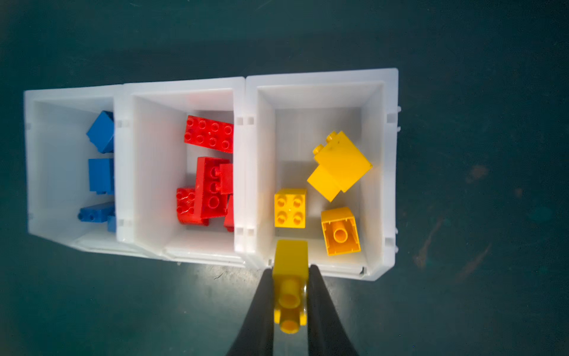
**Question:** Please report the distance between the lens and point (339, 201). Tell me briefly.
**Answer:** Seen from the camera, point (339, 201) lies at a depth of 9.1 in.

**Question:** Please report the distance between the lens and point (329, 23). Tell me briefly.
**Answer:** Seen from the camera, point (329, 23) lies at a depth of 9.0 in.

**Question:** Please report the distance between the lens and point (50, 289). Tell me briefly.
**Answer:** Seen from the camera, point (50, 289) lies at a depth of 12.1 in.

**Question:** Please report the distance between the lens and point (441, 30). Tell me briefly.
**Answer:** Seen from the camera, point (441, 30) lies at a depth of 8.3 in.

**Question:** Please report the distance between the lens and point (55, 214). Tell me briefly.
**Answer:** Seen from the camera, point (55, 214) lies at a depth of 8.6 in.

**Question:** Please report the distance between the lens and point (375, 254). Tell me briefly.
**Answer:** Seen from the camera, point (375, 254) lies at a depth of 6.8 in.

